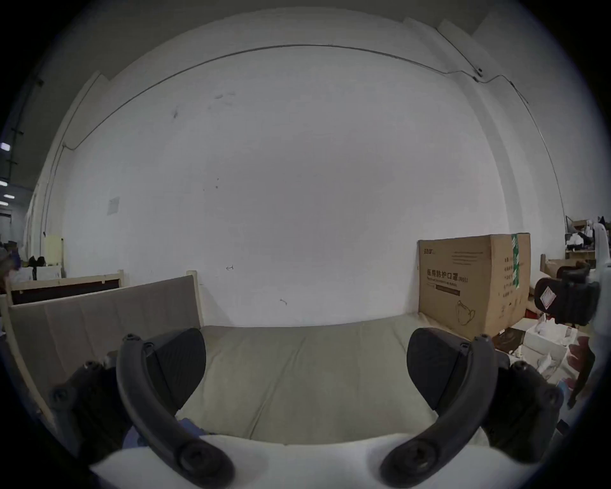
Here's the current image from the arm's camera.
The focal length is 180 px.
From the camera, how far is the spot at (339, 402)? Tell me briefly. Around 0.405 metres.
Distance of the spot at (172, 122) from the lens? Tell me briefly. Roughly 1.107 metres from the viewpoint.
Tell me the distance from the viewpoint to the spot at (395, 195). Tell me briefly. 1.096 metres or so.
